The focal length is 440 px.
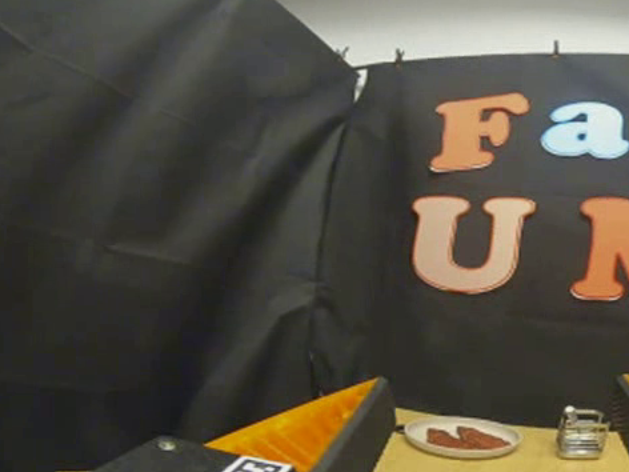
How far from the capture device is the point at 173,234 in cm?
97.1

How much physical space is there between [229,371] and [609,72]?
4.463 ft

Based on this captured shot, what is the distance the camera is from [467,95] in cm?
117.1

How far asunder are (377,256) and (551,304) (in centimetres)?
51.8

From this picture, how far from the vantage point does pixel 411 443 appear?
0.714m

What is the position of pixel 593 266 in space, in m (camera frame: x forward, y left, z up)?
(0.846, -0.629, -0.083)

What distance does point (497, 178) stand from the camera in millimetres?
1053

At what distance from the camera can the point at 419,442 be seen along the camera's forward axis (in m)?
0.682

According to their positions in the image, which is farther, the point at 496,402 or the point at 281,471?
the point at 496,402

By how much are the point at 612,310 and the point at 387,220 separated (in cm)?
68.3

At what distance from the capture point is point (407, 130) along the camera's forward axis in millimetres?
1276

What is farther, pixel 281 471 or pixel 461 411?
pixel 461 411

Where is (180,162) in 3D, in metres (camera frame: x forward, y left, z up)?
(0.964, 0.321, 0.184)

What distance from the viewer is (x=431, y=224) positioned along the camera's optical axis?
3.768 ft

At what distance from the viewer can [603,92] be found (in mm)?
910

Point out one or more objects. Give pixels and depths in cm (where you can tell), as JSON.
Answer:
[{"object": "small clear glass cup", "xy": [581, 434]}, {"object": "white plate", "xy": [461, 436], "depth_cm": 70.7}]

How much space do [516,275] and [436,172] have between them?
407 mm

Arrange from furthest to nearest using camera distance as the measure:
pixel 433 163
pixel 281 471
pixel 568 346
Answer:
pixel 433 163 > pixel 568 346 > pixel 281 471
